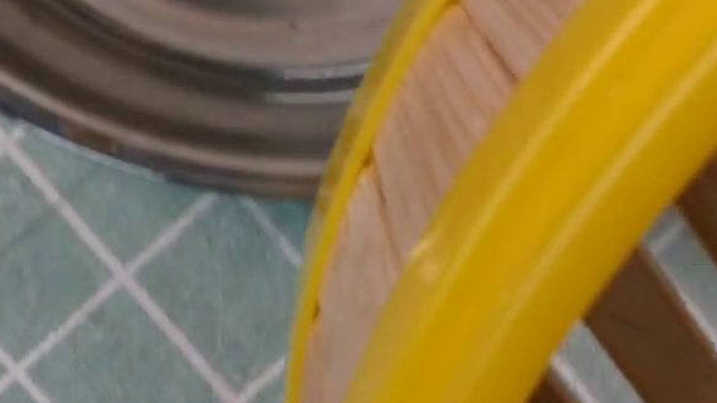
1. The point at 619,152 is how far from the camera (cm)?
6.8
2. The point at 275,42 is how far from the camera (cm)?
27.3
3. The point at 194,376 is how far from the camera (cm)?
27.6
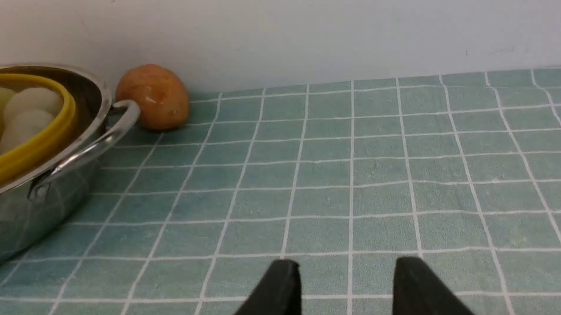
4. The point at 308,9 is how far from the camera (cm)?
48.3
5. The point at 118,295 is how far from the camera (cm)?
32.8
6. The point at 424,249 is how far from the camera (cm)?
31.8
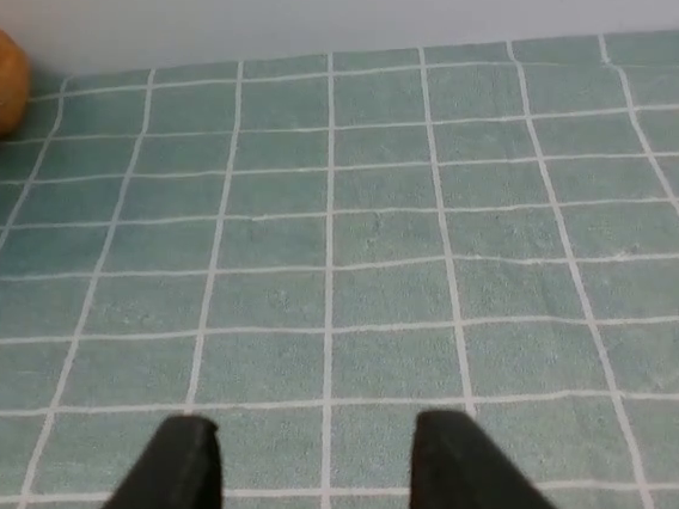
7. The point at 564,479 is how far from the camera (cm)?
30.1
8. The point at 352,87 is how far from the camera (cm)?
49.4
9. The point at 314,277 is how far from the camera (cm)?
38.1
